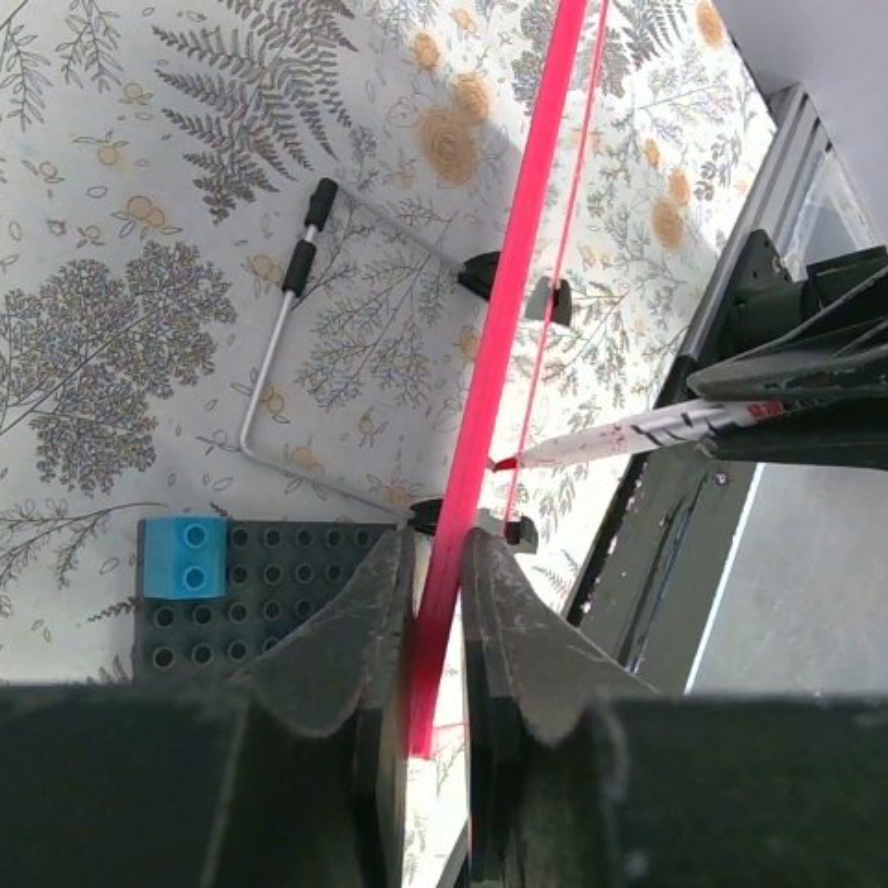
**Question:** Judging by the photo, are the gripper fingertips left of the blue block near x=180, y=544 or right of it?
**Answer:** right

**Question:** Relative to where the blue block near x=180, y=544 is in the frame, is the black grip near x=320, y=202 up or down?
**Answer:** up

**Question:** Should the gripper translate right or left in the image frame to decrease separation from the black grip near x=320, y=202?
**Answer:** left

